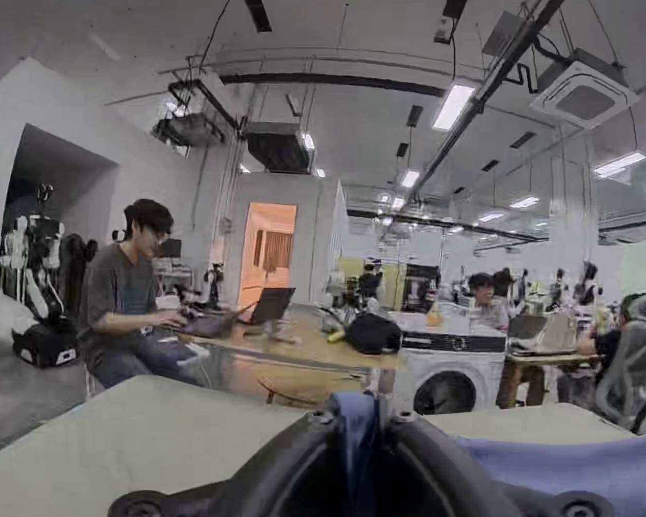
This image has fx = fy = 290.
> Can you tell how far the spot at 166,204 is from the camera? A rough figure will do.
5.2 m, roughly.
> Can you tell how far the spot at 278,24 is from the camera? A rough figure will do.
4.1 m, roughly.
> Can you tell how far the spot at 120,411 is from the camera? A rough figure will do.
0.7 m, roughly.
